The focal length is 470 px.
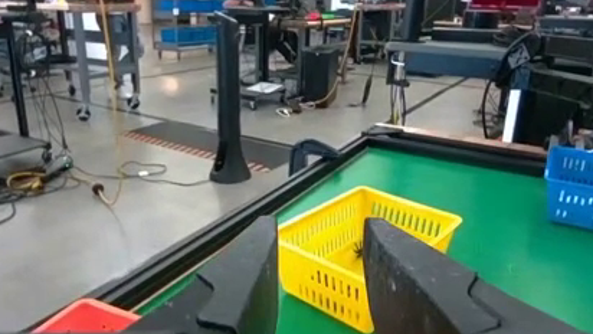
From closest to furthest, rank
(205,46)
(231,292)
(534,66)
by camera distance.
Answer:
(231,292), (534,66), (205,46)

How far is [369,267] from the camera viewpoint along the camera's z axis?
99 millimetres

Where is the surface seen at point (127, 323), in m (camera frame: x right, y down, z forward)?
(-0.104, 0.096, 0.284)

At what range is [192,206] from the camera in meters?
2.516

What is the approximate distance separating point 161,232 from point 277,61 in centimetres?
317.5

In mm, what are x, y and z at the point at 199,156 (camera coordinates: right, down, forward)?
(-682, -76, 3242)

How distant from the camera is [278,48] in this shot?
479.8 centimetres

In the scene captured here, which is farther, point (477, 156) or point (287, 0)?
point (287, 0)

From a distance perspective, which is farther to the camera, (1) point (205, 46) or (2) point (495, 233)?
(1) point (205, 46)

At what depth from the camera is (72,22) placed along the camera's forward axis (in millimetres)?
3720

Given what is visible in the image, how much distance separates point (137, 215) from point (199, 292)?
2.470 meters

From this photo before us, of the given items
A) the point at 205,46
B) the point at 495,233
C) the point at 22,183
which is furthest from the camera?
the point at 205,46

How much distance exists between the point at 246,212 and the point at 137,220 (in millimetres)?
1970

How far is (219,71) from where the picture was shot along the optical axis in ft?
9.057

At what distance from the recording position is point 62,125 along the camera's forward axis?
3682 mm

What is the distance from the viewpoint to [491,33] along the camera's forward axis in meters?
1.176

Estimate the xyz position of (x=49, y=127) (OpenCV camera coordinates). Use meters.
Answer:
(-1.909, -0.306, 3.515)

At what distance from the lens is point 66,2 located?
11.358 feet

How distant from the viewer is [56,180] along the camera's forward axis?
2.770 m

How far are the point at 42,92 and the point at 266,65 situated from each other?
2.088 metres

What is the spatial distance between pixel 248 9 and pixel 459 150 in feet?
10.861

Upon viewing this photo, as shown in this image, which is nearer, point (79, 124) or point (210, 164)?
point (210, 164)

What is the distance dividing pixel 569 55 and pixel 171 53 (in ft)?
19.918
